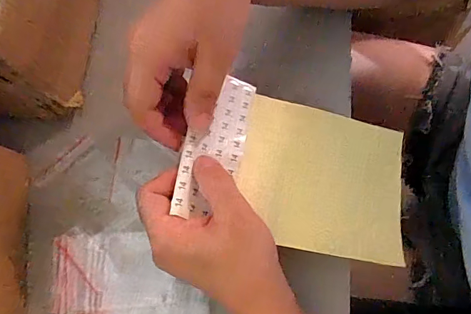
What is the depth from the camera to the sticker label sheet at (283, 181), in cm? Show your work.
Opposite edges: (185, 137), (401, 210)
Physical span across the line of sight ≈ 18.3 cm
Span in pixels = √((401 - 185)² + (210 - 137)²) = 228 px
Focal length ≈ 410 px
Distance = focal length · physical span / span in pixels = 410 · 18.3 / 228 = 32.9 cm
